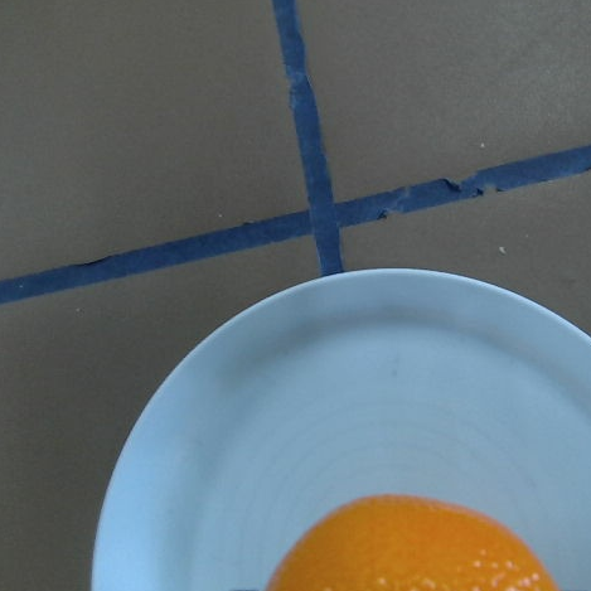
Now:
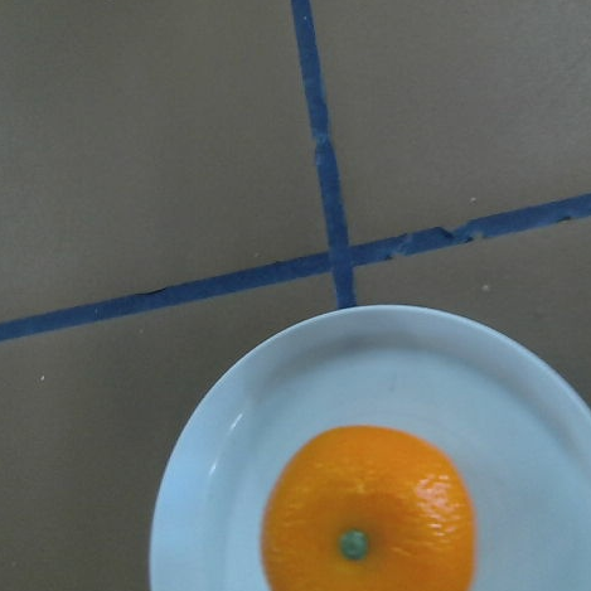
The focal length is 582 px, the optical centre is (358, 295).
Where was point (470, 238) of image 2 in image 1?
[481, 192]
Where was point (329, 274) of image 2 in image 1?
[310, 236]
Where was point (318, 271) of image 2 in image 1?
[296, 234]
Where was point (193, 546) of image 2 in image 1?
[145, 575]
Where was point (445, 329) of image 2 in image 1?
[458, 297]
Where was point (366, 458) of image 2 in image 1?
moved
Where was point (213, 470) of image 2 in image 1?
[170, 479]
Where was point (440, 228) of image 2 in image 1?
[444, 180]
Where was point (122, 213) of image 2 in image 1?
[54, 169]
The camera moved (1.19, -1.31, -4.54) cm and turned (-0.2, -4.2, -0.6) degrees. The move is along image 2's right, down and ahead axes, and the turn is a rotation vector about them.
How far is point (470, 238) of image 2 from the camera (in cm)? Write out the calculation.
Match in image 1: (481, 192)
Lens distortion: small
With the camera's turn undone = (481, 192) rotated by (0.2, 4.2, 0.6) degrees = (528, 190)
Disparity in x = 528 - 470 = 58 px
Pixels from centre = 528 - 358 = 170 px
Depth = (focal length * move right - pixels from centre * move ahead) / disparity = (582 * 1.19 - 170 * (-4.54)) / 58 = (692.58 - (-771.8)) / 58 = 1464.38 / 58 = 25.2 cm
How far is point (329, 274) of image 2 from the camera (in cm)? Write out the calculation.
Match in image 1: (310, 236)
Lens distortion: small
With the camera's turn undone = (310, 236) rotated by (0.2, 4.2, 0.6) degrees = (353, 234)
Disparity in y = 234 - 274 = -40 px
Pixels from centre = 234 - 295 = -61 px
Depth = (focal length * move down - pixels from centre * move ahead) / disparity = (582 * (-1.31) - (-61) * (-4.54)) / (-40) = (-762.42 - 276.94) / (-40) = -1039.36 / (-40) = 26.0 cm
